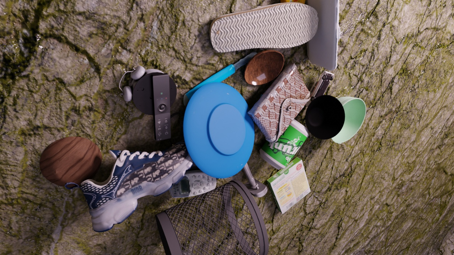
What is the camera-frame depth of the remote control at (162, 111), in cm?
68.7
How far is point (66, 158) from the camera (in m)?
0.657
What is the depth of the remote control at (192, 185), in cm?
77.6
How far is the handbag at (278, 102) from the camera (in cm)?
84.6
